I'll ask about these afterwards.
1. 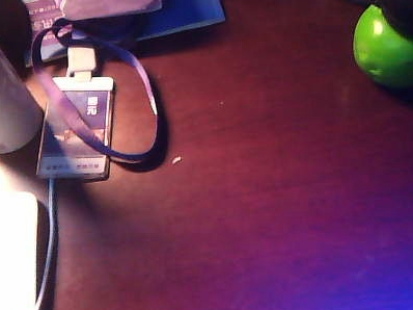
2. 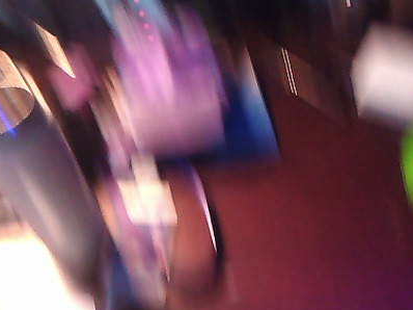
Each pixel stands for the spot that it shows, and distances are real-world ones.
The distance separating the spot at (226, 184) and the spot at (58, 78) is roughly 0.306 m.
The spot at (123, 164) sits 0.542 m from the camera.
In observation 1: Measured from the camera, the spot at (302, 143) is 0.420 m away.
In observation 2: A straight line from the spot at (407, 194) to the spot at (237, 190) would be 0.176 m long.
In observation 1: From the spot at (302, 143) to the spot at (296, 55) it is 0.098 m.
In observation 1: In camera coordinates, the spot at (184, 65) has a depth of 0.467 m.
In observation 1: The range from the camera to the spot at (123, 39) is 0.470 m.
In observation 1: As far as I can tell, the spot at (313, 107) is 0.436 m from the camera.
